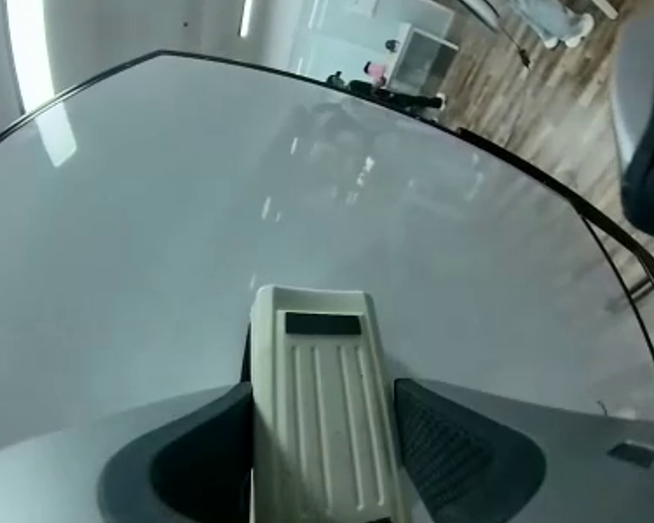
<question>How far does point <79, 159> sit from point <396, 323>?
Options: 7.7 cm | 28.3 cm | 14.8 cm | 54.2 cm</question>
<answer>28.3 cm</answer>
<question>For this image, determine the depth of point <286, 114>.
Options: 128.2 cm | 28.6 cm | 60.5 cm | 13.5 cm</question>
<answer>28.6 cm</answer>
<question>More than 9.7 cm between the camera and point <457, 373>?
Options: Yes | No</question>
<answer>Yes</answer>
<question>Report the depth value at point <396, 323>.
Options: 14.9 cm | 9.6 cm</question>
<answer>14.9 cm</answer>
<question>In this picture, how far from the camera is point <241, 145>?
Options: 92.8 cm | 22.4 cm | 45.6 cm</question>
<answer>22.4 cm</answer>
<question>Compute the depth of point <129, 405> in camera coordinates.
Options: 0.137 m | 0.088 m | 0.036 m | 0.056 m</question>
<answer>0.088 m</answer>
